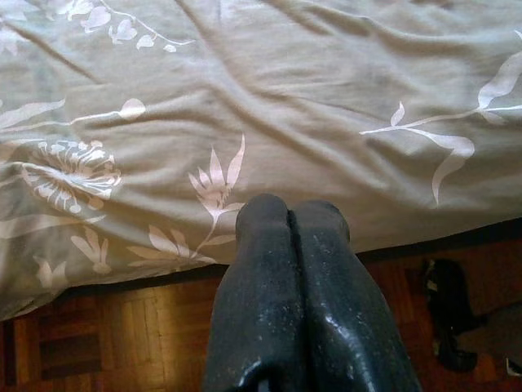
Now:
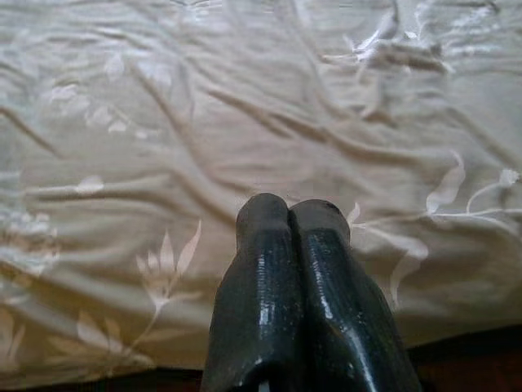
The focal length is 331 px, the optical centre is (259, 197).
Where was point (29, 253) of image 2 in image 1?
[95, 179]
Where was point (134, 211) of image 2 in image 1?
[179, 131]
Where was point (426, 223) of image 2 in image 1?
[476, 120]
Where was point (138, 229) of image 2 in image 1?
[185, 148]
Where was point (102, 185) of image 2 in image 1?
[144, 108]
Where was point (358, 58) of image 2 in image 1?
out of view
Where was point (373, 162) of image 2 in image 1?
[420, 54]
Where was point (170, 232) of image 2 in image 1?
[215, 148]
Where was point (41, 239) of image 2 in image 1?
[101, 165]
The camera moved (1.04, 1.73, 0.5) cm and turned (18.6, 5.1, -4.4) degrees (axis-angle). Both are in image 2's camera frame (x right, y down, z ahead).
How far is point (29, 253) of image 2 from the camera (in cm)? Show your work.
In image 1: (95, 179)
Lens distortion: small
With the camera's turn undone = (95, 179) rotated by (-18.6, -5.1, 4.4) degrees = (48, 275)
Disparity in y = 275 - 253 = 22 px
Pixels from centre = 275 - 197 = 78 px
Depth = (focal length * move down - pixels from centre * move ahead) / disparity = (331 * 1.73 - 78 * 0.5) / 22 = (572.63 - 39) / 22 = 533.63 / 22 = 24.3 cm
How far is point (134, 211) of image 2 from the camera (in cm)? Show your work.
In image 1: (179, 131)
Lens distortion: small
With the camera's turn undone = (179, 131) rotated by (-18.6, -5.1, 4.4) degrees = (150, 232)
Disparity in y = 232 - 211 = 21 px
Pixels from centre = 232 - 197 = 35 px
Depth = (focal length * move down - pixels from centre * move ahead) / disparity = (331 * 1.73 - 35 * 0.5) / 21 = (572.63 - 17.5) / 21 = 555.13 / 21 = 26.4 cm
